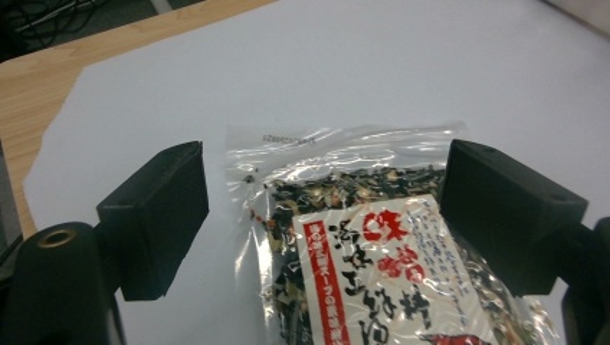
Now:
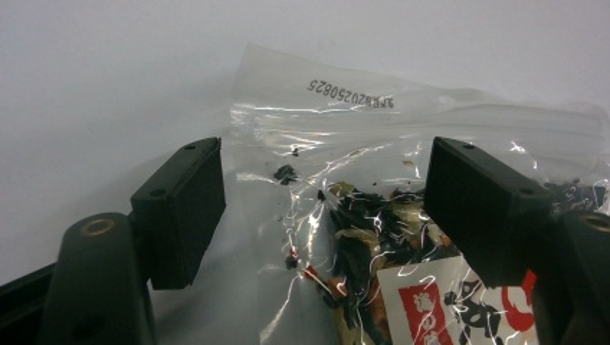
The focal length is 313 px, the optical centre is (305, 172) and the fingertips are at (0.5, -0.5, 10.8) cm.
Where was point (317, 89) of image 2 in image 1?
[268, 139]
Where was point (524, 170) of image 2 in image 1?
[390, 163]
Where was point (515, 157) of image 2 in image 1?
[386, 157]
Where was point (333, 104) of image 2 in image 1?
[277, 145]
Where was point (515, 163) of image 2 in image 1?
[385, 160]
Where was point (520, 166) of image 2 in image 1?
[388, 161]
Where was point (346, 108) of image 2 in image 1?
[284, 146]
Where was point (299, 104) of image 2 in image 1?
[259, 148]
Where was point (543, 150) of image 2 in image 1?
[407, 151]
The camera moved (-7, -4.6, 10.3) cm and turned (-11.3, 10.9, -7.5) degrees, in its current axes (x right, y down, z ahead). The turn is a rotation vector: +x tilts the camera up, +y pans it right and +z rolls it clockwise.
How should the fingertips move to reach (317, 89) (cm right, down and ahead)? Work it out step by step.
Match in image 1: (268, 139)
Lens distortion: small
Without the rotation = (268, 139) rotated by (11.3, -10.9, 7.5) degrees = (212, 62)
Shift in x = 212 - 317 = -105 px
Pixels from centre = 212 - 305 = -93 px
Depth = (focal length * move right - pixels from centre * move ahead) / shift = (313 * (-7) - (-93) * 10.3) / (-105) = (-2191 - (-957.9)) / (-105) = -1233.1 / (-105) = 11.7 cm
Right of the camera = (x - centre x) * depth / focal length = (317 - 305) * 11.7 / 313 = 0.4 cm
Down from the camera = (y - centre y) * depth / focal length = (89 - 172) * 11.7 / 313 = -3.1 cm
Offset = (right, down, depth) - fingertips = (0.4, -3.1, 11.7) - (0.5, -0.5, 10.8) = (-0.1, -2.6, 0.9) cm
Between the fingers? no
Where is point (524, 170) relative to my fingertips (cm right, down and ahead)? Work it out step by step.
Match in image 1: (390, 163)
Lens distortion: small
Without the rotation = (390, 163) rotated by (11.3, -10.9, 7.5) degrees = (334, 109)
Shift in x = 334 - 524 = -190 px
Pixels from centre = 334 - 305 = 29 px
Depth = (focal length * move right - pixels from centre * move ahead) / shift = (313 * (-7) - 29 * 10.3) / (-190) = (-2191 - 298.7) / (-190) = -2489.7 / (-190) = 13.1 cm
Right of the camera = (x - centre x) * depth / focal length = (524 - 305) * 13.1 / 313 = 9.2 cm
Down from the camera = (y - centre y) * depth / focal length = (170 - 172) * 13.1 / 313 = -0.1 cm
Offset = (right, down, depth) - fingertips = (9.2, -0.1, 13.1) - (0.5, -0.5, 10.8) = (8.7, 0.4, 2.3) cm
Between the fingers? no
